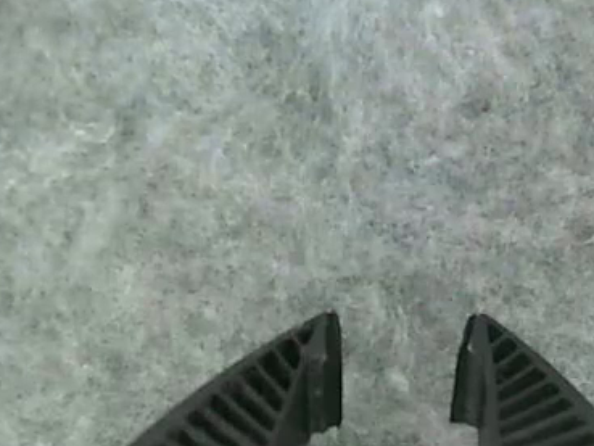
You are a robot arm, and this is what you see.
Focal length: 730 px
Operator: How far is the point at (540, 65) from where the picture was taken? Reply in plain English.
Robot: The camera is 0.150 meters from the point at (540, 65).
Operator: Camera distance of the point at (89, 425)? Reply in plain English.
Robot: Close to 0.137 meters.
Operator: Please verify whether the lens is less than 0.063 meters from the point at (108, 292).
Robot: no
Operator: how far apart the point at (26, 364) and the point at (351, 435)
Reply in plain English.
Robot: Approximately 0.060 meters.
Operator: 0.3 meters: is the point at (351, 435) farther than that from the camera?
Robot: no
